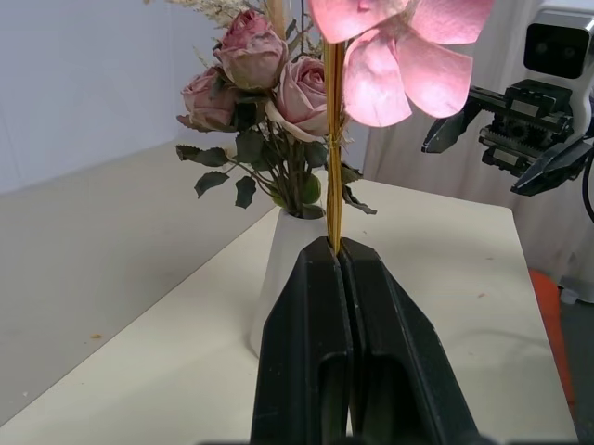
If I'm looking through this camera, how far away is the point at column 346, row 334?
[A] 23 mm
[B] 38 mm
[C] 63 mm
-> C
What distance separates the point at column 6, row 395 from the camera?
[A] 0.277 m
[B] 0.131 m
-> A
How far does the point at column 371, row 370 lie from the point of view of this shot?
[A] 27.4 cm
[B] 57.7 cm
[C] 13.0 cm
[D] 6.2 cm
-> D
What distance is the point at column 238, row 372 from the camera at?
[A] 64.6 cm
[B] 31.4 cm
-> B
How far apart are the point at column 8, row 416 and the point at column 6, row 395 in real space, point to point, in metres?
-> 0.021 m
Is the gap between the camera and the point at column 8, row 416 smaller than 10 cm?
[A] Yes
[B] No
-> B
